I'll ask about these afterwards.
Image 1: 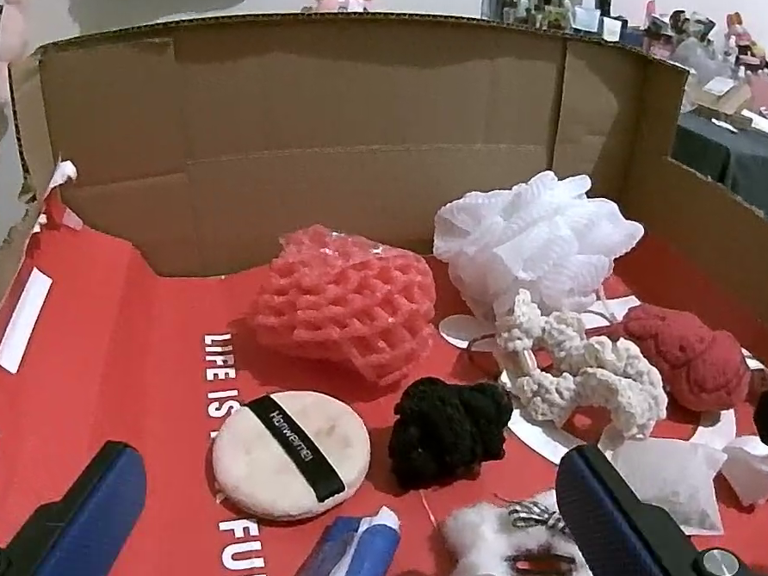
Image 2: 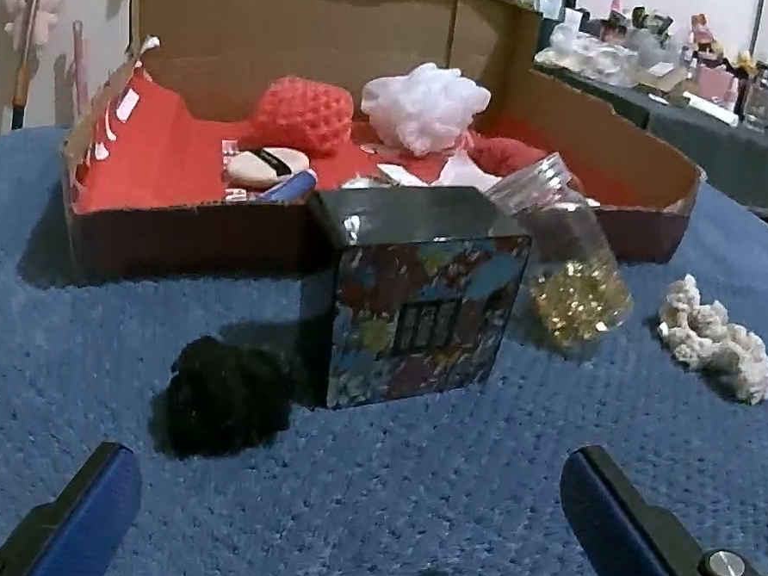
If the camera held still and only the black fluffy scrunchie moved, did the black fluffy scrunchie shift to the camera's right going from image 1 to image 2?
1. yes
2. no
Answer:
2.
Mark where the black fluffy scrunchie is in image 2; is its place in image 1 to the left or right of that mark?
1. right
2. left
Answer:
1.
